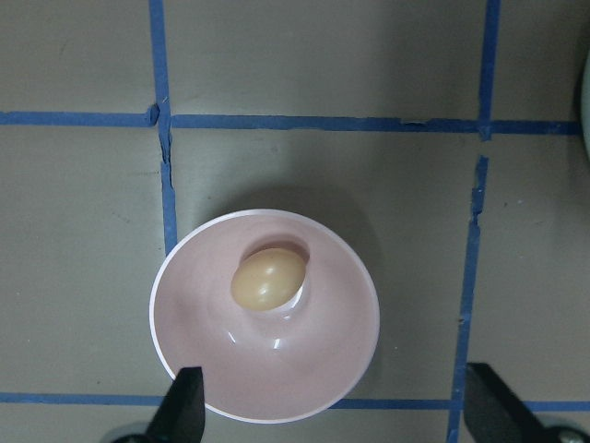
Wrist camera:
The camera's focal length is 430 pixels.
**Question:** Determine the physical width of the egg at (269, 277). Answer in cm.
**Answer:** 5.1 cm

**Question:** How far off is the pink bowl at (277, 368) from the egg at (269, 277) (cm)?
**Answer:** 7.5 cm

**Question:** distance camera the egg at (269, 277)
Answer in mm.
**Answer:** 303 mm

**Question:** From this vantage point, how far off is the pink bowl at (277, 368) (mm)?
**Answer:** 325 mm

